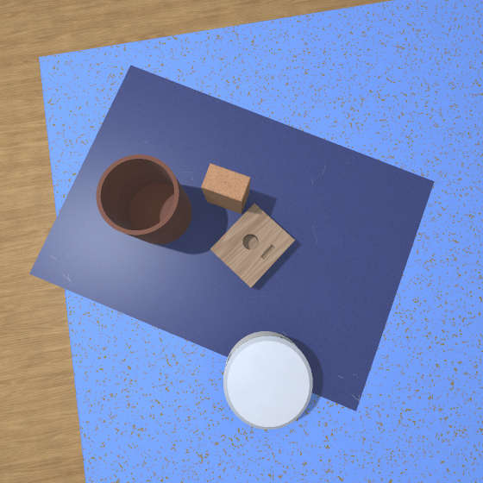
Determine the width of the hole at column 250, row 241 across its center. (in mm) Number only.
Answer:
17
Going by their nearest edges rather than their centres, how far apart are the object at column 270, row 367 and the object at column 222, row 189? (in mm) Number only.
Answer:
128
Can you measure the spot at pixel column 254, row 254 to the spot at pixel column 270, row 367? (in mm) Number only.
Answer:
111
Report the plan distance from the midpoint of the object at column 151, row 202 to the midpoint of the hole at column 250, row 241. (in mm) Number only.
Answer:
106
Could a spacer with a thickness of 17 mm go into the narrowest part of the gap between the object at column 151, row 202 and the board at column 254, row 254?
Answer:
yes
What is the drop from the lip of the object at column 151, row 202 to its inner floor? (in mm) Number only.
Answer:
70
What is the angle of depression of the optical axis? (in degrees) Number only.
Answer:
83
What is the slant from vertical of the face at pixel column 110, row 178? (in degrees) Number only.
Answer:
1
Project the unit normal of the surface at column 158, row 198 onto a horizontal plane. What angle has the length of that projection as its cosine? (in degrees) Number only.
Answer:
90
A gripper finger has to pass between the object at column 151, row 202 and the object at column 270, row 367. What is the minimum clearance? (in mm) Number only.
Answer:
127
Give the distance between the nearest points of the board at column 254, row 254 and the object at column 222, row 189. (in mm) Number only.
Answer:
4
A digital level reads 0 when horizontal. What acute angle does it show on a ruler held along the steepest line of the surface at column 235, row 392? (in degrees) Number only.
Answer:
0
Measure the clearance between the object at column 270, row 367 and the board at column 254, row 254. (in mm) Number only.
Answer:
47
